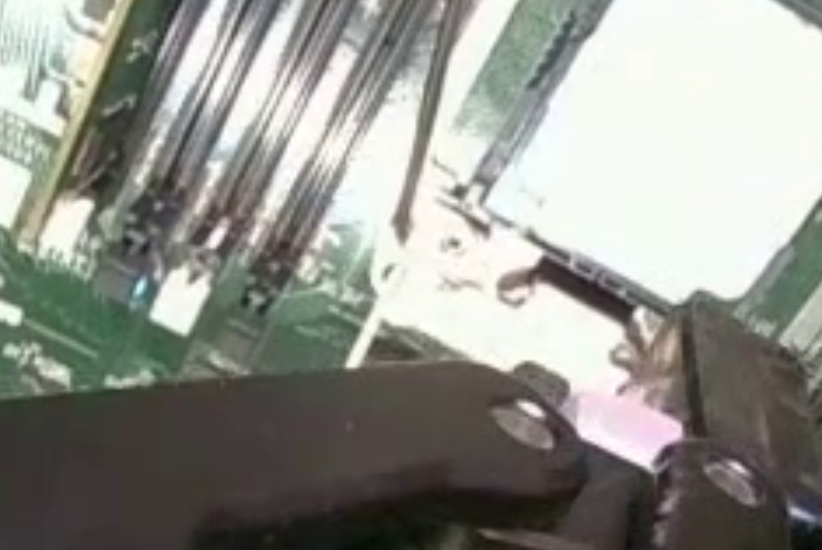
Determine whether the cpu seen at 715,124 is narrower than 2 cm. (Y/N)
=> N
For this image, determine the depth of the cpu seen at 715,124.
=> I'd estimate 21.6 cm.
